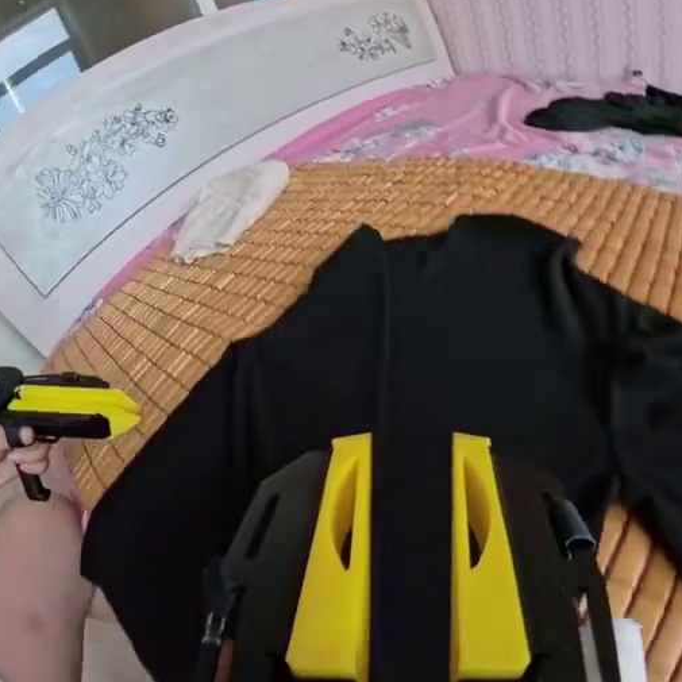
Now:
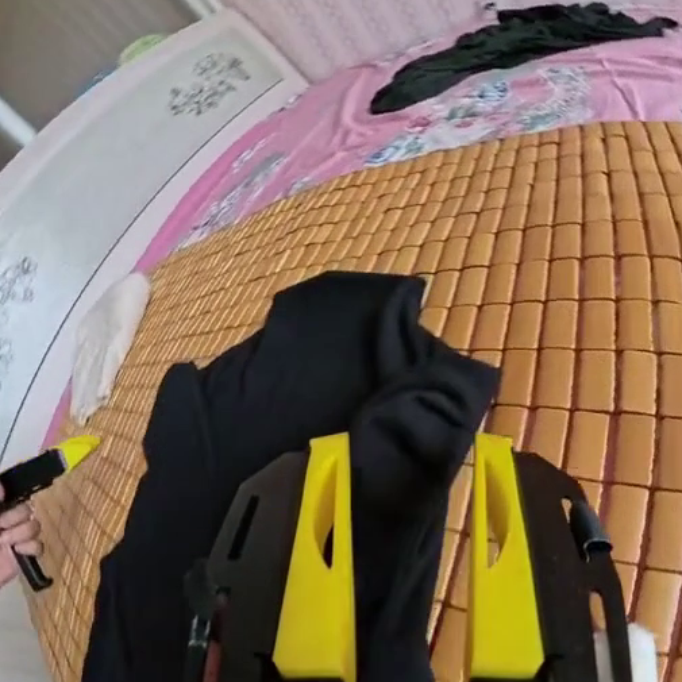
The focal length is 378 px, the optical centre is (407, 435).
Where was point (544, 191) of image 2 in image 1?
[659, 228]
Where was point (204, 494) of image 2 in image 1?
[379, 316]
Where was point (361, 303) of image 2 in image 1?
[529, 245]
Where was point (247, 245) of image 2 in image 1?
[407, 178]
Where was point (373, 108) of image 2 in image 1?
[528, 120]
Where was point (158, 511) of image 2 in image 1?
[323, 319]
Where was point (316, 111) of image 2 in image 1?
[467, 100]
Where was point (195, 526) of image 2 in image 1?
[366, 334]
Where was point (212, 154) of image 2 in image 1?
[359, 98]
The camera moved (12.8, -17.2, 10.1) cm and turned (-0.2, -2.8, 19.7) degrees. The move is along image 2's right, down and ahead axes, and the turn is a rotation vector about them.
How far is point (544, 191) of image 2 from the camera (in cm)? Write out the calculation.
Same point in image 1: (659, 228)
Lens distortion: too large to triangulate
Depth ≈ 30.8 cm
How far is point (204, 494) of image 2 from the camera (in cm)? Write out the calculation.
Same point in image 1: (379, 316)
Lens distortion: too large to triangulate
Depth ≈ 30.9 cm
